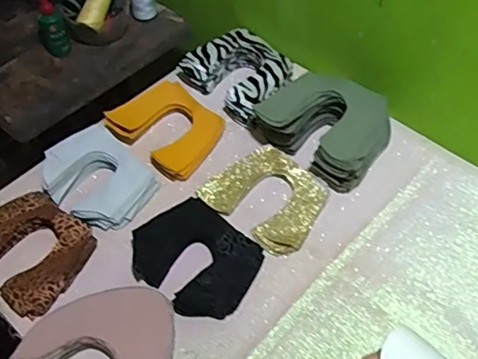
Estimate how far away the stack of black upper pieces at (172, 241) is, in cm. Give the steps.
Edges: (134, 229), (237, 308)
Physical span ≈ 16.5 cm
Span in pixels = √((237 − 134)² + (308 − 229)²) = 130 px
Focal length ≈ 520 px
Distance from the camera = focal length × physical span / span in pixels = 520 × 16.5 / 130 = 66.0 cm
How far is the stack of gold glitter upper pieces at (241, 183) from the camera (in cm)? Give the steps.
Edges: (211, 176), (301, 247)
Physical span ≈ 15.9 cm
Span in pixels = √((301 − 211)² + (247 − 176)²) = 115 px
Distance from the camera = focal length × physical span / span in pixels = 520 × 15.9 / 115 = 71.9 cm
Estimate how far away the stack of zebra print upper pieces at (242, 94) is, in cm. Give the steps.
Edges: (197, 46), (267, 98)
Physical span ≈ 14.1 cm
Span in pixels = √((267 − 197)² + (98 − 46)²) = 87 px
Distance from the camera = focal length × physical span / span in pixels = 520 × 14.1 / 87 = 84.3 cm
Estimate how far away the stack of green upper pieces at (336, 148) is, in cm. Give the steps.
Edges: (256, 105), (364, 177)
Physical span ≈ 18.7 cm
Span in pixels = √((364 − 256)² + (177 − 105)²) = 130 px
Distance from the camera = focal length × physical span / span in pixels = 520 × 18.7 / 130 = 74.8 cm
